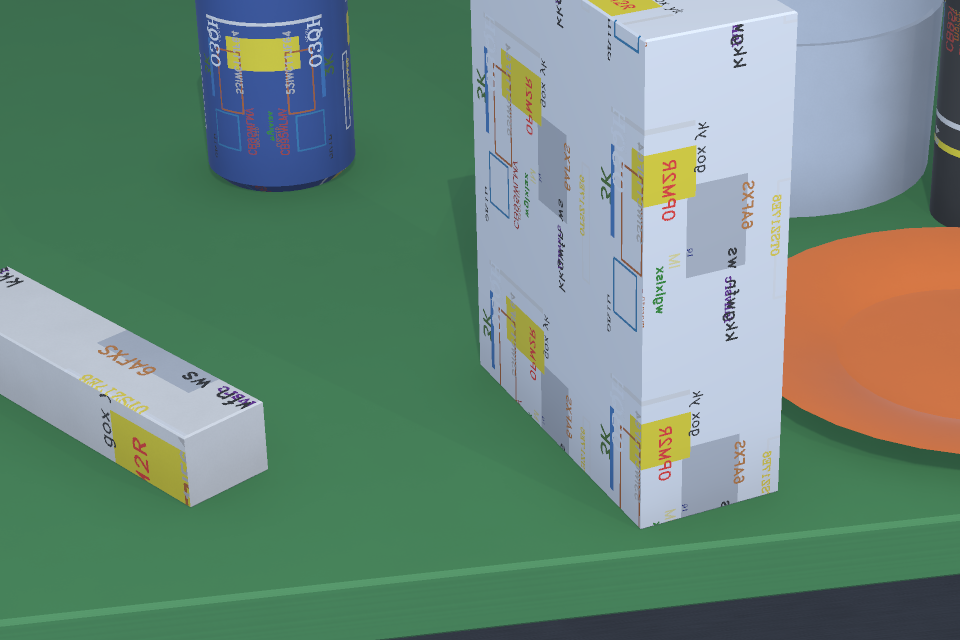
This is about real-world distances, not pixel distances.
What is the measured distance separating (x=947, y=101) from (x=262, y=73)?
349 millimetres

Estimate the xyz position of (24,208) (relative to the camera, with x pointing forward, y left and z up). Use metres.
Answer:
(1.241, 0.241, 0.059)

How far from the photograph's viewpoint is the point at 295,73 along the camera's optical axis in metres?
1.22

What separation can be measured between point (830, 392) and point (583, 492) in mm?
126

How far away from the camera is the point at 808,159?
1.19 m

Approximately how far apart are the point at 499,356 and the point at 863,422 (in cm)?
16.6

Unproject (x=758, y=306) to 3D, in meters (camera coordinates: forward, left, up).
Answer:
(0.928, -0.110, 0.005)

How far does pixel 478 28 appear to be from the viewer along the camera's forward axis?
993mm

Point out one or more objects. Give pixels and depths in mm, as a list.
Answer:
- box [639,236]: 893 mm

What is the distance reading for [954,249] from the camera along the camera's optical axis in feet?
3.76

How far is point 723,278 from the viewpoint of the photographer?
3.002ft

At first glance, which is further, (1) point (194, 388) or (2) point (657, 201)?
(1) point (194, 388)

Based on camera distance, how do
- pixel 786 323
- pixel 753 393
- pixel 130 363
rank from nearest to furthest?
pixel 753 393 < pixel 130 363 < pixel 786 323

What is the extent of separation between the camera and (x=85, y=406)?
1.01 metres

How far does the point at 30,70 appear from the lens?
1417 mm

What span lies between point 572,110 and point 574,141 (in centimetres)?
1.3

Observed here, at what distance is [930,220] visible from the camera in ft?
3.94

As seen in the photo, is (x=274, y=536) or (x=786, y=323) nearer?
(x=274, y=536)
